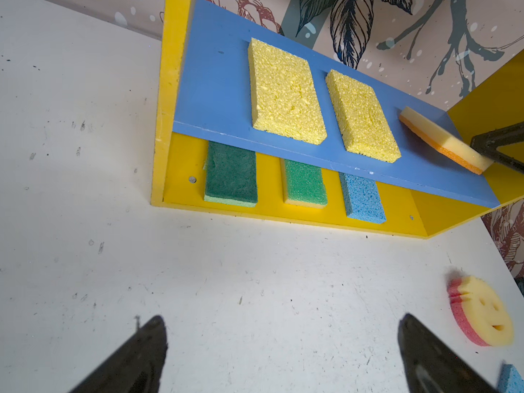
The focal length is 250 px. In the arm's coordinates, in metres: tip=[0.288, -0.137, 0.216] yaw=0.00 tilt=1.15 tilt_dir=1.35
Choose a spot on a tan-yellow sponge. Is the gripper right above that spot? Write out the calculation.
Tan-yellow sponge: pixel (286, 111)
Going straight down, the gripper lands at: (190, 355)
Error right in the image ≈ 0.026 m
Error up in the image ≈ 0.181 m
Image right, in the arm's axes = (cos(yaw), sin(yaw)) = (cos(0.00), sin(0.00)) = (1.000, 0.000)
Image up, in the arm's axes = (-sin(yaw), cos(yaw)) = (0.000, 1.000)
Move = error right * image right + error up * image up = 0.026 * (1.000, 0.000) + 0.181 * (0.000, 1.000) = (0.026, 0.181) m
Goal = tip + move = (0.288, -0.137) + (0.026, 0.181) = (0.314, 0.044) m
Length of the move = sqrt(0.026^2 + 0.181^2) = 0.183 m
Lined up (within 0.02 m)? 0.183 >= 0.02, so no
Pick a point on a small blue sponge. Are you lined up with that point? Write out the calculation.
Small blue sponge: pixel (363, 208)
Going straight down, the gripper lands at: (190, 355)
Error right in the image ≈ 0.244 m
Error up in the image ≈ 0.205 m
Image right, in the arm's axes = (cos(yaw), sin(yaw)) = (cos(0.00), sin(0.00)) = (1.000, 0.000)
Image up, in the arm's axes = (-sin(yaw), cos(yaw)) = (0.000, 1.000)
Move = error right * image right + error up * image up = 0.244 * (1.000, 0.000) + 0.205 * (0.000, 1.000) = (0.244, 0.205) m
Goal = tip + move = (0.288, -0.137) + (0.244, 0.205) = (0.532, 0.068) m
Length of the move = sqrt(0.244^2 + 0.205^2) = 0.319 m
Lined up (within 0.02 m)? 0.319 >= 0.02, so no
